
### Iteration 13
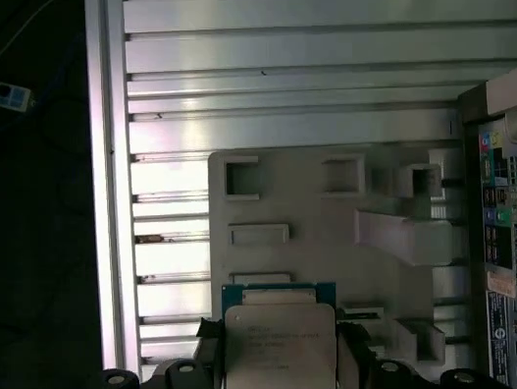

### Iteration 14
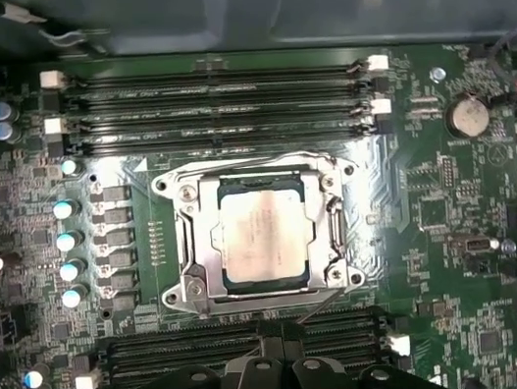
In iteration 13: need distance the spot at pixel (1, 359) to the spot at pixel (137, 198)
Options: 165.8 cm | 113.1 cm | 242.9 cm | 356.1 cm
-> 113.1 cm
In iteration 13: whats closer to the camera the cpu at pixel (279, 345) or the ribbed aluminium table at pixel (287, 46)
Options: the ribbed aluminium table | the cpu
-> the cpu
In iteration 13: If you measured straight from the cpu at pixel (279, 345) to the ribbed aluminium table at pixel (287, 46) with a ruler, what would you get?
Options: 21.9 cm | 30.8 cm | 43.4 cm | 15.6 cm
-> 30.8 cm
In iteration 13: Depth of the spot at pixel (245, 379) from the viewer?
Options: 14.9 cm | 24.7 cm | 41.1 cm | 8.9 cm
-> 14.9 cm
